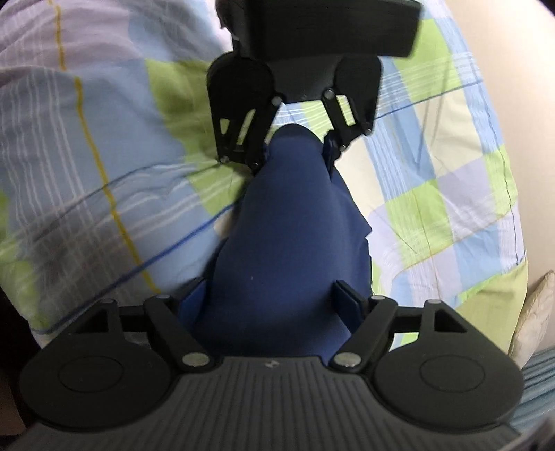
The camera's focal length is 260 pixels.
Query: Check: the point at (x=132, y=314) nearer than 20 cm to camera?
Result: Yes
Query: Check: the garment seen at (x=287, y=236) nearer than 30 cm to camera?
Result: Yes
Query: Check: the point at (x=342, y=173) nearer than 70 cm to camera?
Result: Yes
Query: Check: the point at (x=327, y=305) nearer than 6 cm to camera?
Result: No
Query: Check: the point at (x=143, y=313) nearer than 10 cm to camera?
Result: Yes
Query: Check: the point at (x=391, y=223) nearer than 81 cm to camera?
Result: Yes
